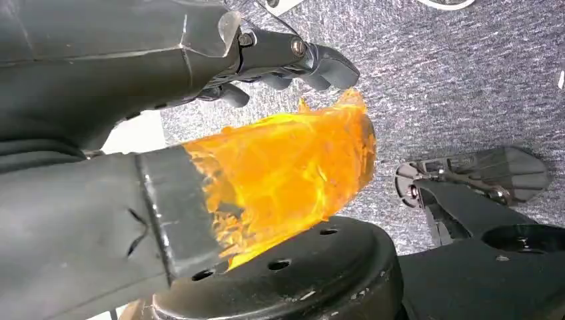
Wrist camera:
What distance is the surface at x=543, y=139 from the camera at? Reply in plain English.
=> In camera coordinates, the surface at x=543, y=139 has a depth of 16.2 in.
The surface at x=494, y=71 vs the surface at x=436, y=286: is the first one nearer the camera? Yes or no?
=> No.
So how far away from us is the surface at x=444, y=13 in this picture? Reply in plain English.
=> The camera is separated from the surface at x=444, y=13 by 18.2 in.
Give me the range from the camera to the surface at x=530, y=85. Reply in plain English.
=> Looking through the camera, the surface at x=530, y=85 is about 16.2 in away.
